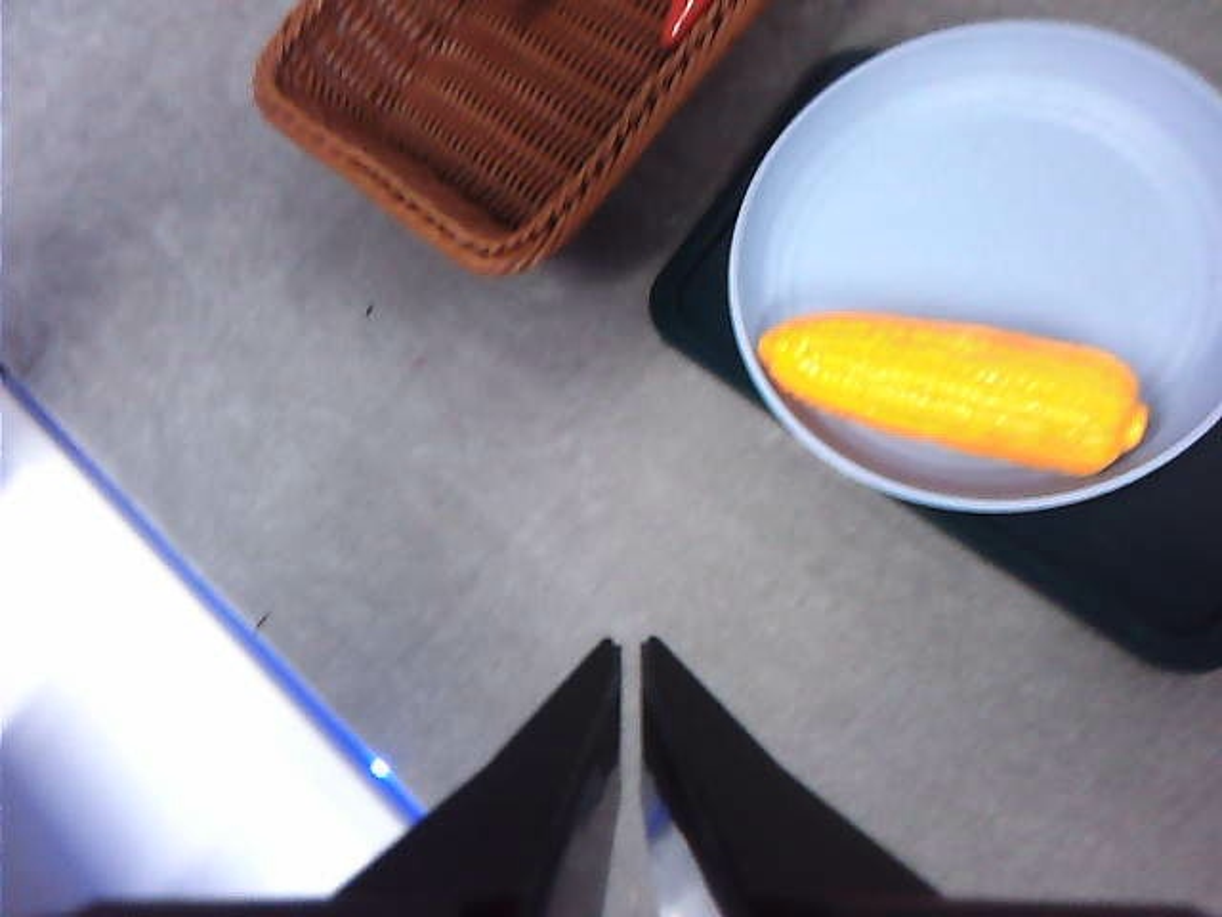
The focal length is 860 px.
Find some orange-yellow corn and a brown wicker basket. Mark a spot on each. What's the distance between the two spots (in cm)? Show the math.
Orange-yellow corn: at (1037, 402), depth ≈ 29.9 cm
Brown wicker basket: at (489, 119), depth ≈ 43.6 cm
Gap in the image plane ≈ 26.0 cm
Depth gap = 43.6 − 29.9 = 13.7 cm
Straight-line distance = √(gap in the image plane² + depth gap²) = √(26.0² + 13.7²) = 29.4 cm
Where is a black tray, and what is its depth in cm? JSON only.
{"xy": [1131, 558], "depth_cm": 31.6}
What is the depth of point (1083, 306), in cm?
34.3
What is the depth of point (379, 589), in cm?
39.6
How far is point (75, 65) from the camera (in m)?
0.545
